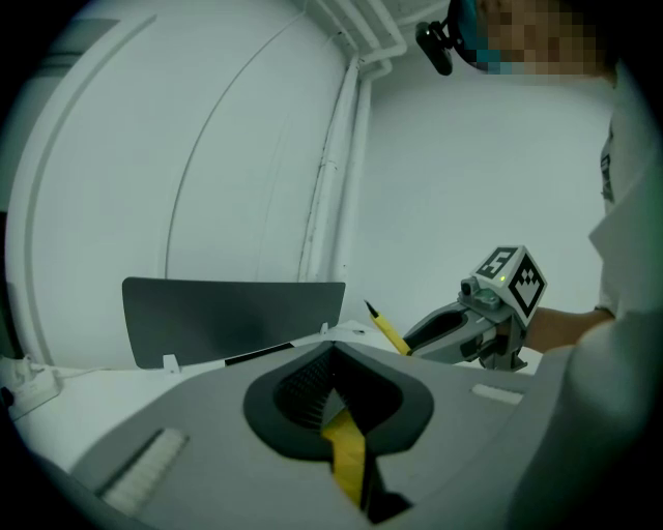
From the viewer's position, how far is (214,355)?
0.352 meters

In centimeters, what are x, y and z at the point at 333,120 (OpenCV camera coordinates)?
(0.6, -78.5, 67.4)

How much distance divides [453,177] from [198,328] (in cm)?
129.0

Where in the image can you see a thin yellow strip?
(345,455)

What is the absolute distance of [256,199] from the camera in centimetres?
50.6

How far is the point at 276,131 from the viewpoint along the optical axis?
1.632ft

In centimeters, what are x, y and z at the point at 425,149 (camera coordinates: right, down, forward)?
(60.3, -74.4, 78.7)

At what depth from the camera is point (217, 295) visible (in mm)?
342

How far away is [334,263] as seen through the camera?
0.833m

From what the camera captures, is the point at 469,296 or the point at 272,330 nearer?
the point at 469,296

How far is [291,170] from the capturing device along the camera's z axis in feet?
1.947

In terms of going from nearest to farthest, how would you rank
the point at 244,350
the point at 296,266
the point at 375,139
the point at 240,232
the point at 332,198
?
the point at 244,350 < the point at 240,232 < the point at 296,266 < the point at 332,198 < the point at 375,139

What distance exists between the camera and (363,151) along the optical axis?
830mm

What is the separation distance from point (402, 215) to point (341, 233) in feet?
1.275

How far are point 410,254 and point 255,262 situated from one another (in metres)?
0.775

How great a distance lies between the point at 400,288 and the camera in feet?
2.742

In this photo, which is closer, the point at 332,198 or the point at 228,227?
the point at 228,227

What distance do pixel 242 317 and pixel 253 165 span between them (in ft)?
1.682
